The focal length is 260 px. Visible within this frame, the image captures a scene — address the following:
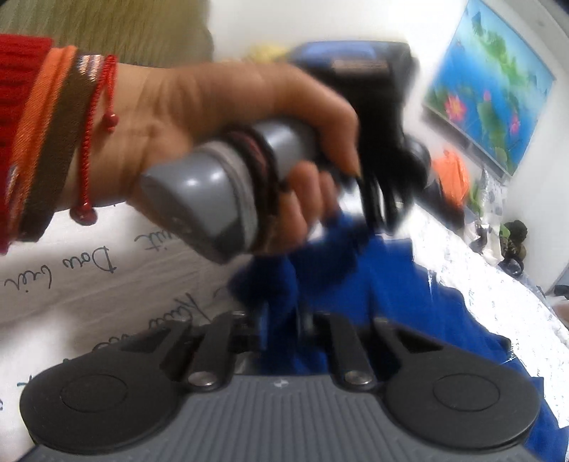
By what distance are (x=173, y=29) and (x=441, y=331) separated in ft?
5.266

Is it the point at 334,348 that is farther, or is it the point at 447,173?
the point at 447,173

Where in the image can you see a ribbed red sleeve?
(17, 106)

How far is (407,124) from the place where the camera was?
187.2 cm

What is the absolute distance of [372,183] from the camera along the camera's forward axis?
0.175 m

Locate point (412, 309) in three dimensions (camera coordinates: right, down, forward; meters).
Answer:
(0.124, 0.066, 0.220)

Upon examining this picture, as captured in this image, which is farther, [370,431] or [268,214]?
[268,214]

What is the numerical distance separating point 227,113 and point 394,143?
0.337 ft

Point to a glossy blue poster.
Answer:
[490,89]

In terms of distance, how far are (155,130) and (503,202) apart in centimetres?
278.2

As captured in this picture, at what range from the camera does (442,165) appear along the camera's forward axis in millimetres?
1282

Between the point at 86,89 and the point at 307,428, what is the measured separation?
119mm

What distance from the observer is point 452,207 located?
0.693 m

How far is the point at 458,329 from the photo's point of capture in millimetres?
227

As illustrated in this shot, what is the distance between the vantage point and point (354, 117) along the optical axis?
111mm

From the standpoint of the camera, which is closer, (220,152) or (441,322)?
(220,152)

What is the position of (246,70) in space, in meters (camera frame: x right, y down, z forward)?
(-0.014, -0.072, 0.098)

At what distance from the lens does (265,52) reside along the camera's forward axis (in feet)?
2.586

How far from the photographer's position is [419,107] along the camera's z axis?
1778 millimetres

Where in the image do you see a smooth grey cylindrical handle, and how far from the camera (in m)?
(213,202), 0.086 m
